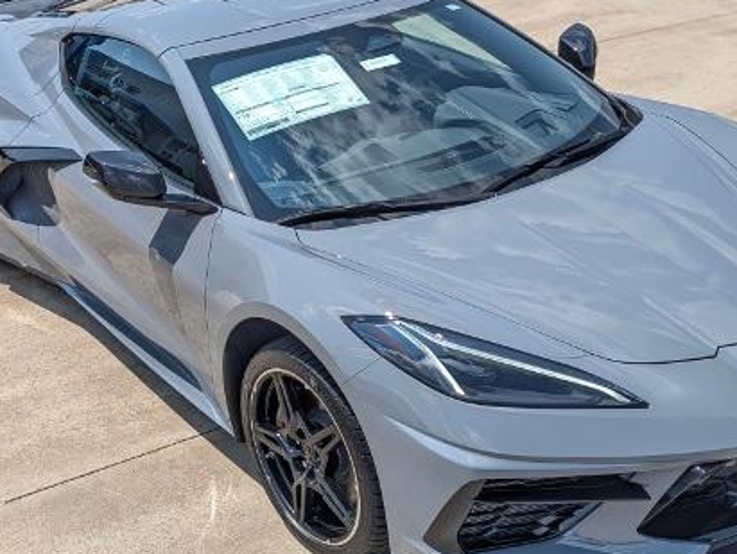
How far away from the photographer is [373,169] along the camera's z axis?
4056mm

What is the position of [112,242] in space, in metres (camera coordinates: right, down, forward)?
(-0.88, -0.12, 4.58)

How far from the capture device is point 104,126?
4.73 meters

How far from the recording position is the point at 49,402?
16.0ft

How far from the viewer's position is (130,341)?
4.72 m

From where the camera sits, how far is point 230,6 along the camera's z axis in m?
4.70

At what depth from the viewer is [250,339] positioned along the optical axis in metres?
3.88

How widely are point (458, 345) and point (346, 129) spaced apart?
1034mm

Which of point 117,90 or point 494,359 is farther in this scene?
point 117,90

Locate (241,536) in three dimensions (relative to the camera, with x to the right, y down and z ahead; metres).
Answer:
(-0.39, 0.79, 4.03)

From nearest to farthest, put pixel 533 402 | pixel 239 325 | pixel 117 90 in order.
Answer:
pixel 533 402 < pixel 239 325 < pixel 117 90

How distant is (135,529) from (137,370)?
1057 millimetres

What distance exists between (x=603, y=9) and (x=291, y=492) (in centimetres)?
641

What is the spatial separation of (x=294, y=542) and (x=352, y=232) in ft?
3.12

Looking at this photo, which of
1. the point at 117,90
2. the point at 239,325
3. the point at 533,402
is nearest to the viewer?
the point at 533,402

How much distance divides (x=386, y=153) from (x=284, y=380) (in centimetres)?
82

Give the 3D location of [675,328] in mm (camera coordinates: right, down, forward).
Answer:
(783, 133, 3432)

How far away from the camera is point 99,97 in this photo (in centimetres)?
482

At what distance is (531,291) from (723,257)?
60 centimetres

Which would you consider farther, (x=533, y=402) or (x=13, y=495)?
(x=13, y=495)

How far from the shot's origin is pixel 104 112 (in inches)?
188

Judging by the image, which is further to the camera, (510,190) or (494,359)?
(510,190)

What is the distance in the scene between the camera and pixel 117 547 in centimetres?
403
